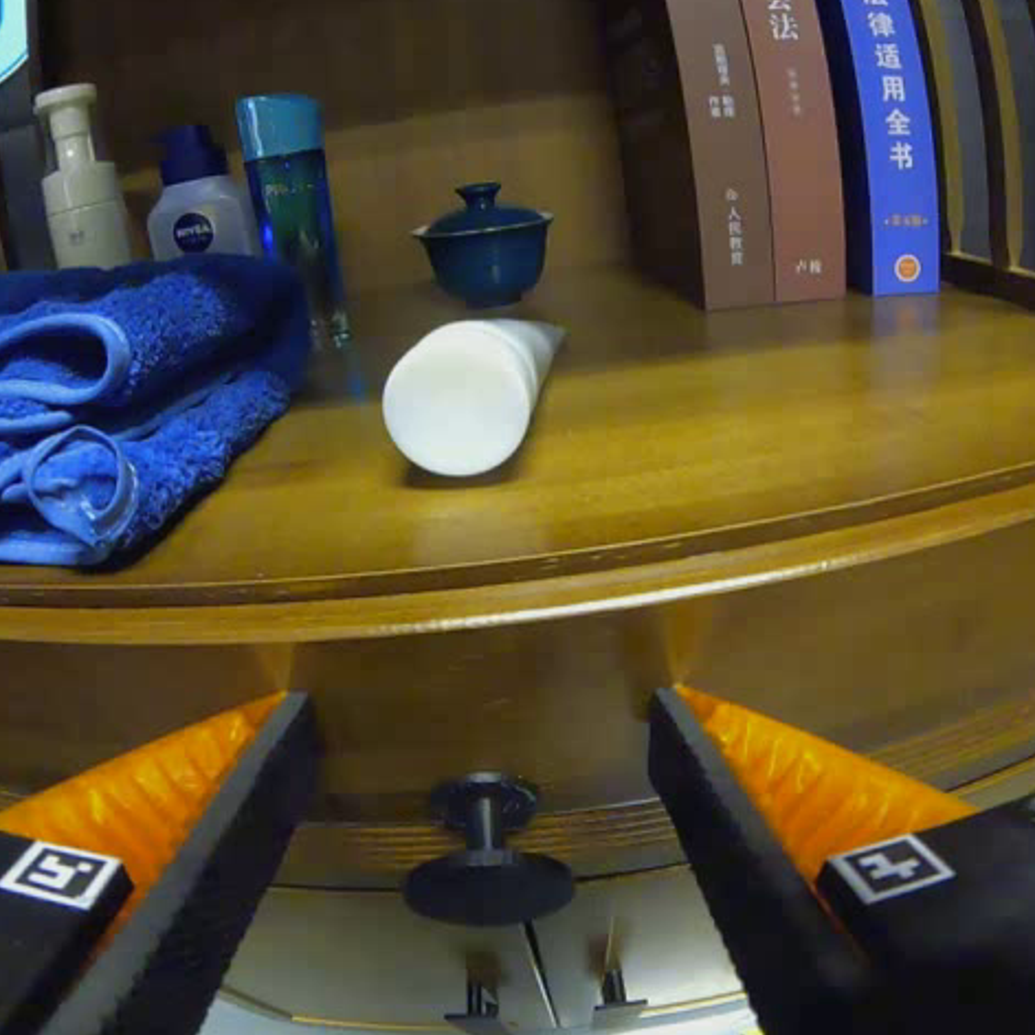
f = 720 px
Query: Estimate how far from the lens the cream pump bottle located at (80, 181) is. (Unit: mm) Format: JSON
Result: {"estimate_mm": 315}
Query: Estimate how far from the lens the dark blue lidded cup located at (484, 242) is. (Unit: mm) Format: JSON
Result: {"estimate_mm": 342}
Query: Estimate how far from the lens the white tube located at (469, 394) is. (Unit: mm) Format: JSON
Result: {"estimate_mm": 172}
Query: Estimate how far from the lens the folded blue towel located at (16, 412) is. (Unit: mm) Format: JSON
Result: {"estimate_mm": 160}
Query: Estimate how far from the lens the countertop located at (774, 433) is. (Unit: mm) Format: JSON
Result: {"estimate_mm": 180}
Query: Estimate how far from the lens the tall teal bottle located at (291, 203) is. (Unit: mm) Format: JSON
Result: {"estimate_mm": 319}
